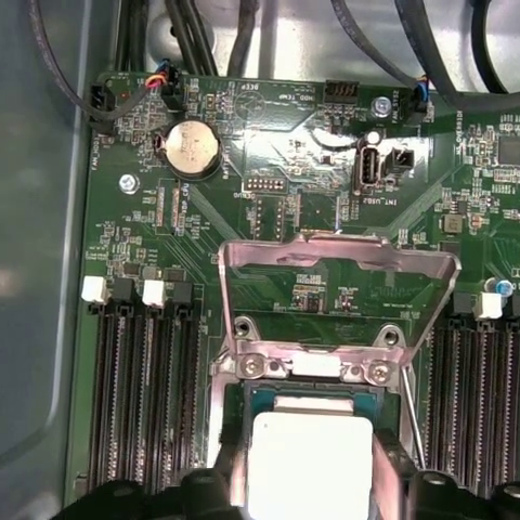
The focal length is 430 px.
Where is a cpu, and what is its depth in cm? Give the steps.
Location: (306, 460)
Opposite edges: (247, 466), (372, 466)
Size in the image = 372 − 247 = 125 px
Real size ≈ 4.2 cm
Distance from the camera = focal length × real size / size in the image = 430 × 4.2 / 125 = 14.4 cm
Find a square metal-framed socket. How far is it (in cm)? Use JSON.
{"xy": [312, 367], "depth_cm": 15.2}
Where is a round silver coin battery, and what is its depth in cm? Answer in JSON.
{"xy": [190, 150], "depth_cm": 15.8}
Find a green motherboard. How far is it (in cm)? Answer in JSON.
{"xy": [263, 194], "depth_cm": 16.4}
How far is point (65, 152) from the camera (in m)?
0.152
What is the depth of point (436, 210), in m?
0.164
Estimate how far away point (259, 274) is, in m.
0.162
